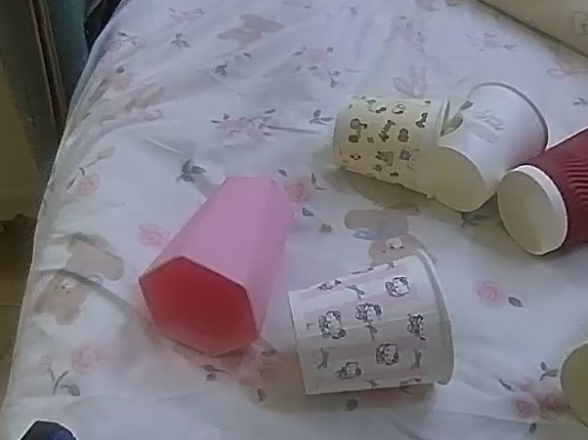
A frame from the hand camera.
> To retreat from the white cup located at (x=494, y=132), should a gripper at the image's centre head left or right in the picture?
left
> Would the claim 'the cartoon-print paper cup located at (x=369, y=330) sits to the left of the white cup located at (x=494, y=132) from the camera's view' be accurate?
yes
